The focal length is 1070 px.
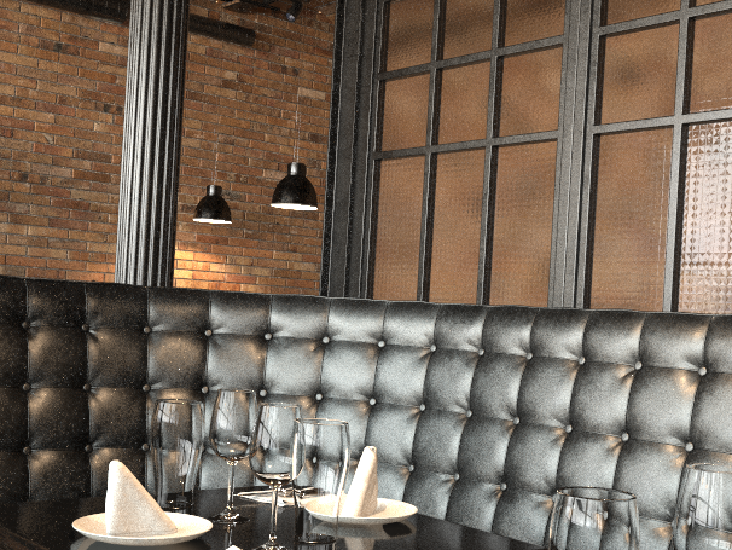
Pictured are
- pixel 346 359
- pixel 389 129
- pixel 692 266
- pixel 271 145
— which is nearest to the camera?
pixel 692 266

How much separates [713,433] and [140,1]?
2501 mm

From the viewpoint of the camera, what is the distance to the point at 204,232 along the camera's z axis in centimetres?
845

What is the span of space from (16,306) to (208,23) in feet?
18.1

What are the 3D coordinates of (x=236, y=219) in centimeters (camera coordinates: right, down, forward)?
(-103, -44, 865)

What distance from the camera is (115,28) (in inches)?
315

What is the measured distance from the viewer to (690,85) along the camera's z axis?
9.87ft

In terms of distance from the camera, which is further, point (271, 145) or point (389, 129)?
point (271, 145)

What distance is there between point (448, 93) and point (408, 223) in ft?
1.60

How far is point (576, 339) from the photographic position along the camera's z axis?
8.78 feet

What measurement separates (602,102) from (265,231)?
18.9 feet

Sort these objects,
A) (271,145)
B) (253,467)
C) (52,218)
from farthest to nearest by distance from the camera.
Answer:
(271,145), (52,218), (253,467)

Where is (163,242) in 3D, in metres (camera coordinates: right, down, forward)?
(-0.70, -0.11, 3.78)

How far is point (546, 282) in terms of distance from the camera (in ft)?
11.1

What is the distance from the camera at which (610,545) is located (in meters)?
1.17

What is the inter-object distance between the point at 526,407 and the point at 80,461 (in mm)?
1268

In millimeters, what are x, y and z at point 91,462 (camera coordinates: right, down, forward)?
(-777, 532, 3074)

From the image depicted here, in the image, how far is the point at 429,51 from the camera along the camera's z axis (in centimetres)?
392

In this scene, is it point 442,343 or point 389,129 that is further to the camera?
point 389,129

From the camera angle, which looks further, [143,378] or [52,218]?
[52,218]

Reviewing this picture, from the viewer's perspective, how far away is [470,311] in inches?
118

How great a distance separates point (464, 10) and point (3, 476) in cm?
216

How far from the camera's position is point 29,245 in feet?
25.0
